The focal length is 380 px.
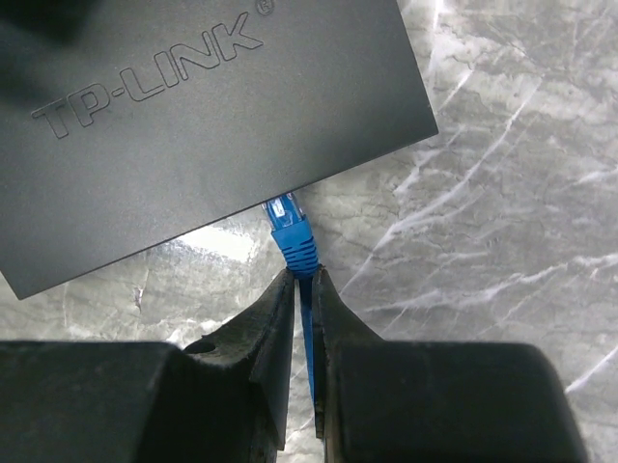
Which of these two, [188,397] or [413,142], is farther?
[413,142]

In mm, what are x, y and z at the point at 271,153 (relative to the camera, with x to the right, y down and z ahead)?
(-14, -24, 120)

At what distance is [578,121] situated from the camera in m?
0.137

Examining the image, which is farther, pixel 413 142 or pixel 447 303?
pixel 447 303

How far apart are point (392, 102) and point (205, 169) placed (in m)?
0.062

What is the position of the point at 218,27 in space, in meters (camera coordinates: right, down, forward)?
(-0.029, -0.060, 0.112)

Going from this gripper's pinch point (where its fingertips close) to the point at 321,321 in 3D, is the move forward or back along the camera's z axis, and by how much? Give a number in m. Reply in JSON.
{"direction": "back", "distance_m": 0.059}

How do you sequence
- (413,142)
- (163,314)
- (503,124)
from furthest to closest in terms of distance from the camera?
1. (163,314)
2. (503,124)
3. (413,142)

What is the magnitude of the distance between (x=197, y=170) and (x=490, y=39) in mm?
110

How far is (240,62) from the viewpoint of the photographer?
0.114 metres

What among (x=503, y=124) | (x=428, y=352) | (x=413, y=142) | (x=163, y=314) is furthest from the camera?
(x=163, y=314)

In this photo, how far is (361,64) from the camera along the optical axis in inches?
4.41

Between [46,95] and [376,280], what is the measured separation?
0.131m

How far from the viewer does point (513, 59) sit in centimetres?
13.3

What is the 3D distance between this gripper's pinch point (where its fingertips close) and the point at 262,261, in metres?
0.019

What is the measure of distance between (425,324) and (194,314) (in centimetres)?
9.8

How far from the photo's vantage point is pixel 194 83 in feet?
0.381

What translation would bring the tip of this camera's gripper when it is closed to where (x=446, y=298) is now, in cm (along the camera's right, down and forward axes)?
(5.9, 1.0, 0.6)

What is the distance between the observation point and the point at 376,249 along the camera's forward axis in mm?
152

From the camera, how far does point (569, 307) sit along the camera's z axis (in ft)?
0.505

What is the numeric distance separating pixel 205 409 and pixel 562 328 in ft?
0.533

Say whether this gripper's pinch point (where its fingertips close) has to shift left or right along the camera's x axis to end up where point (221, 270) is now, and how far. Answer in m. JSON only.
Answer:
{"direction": "left", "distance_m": 0.034}

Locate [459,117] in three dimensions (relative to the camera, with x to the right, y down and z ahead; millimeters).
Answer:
(52, -41, 138)

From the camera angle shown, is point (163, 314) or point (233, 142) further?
point (163, 314)

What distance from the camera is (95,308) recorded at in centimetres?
16.4

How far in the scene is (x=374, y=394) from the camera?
0.031 m

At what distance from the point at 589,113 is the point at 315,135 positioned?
10.2cm
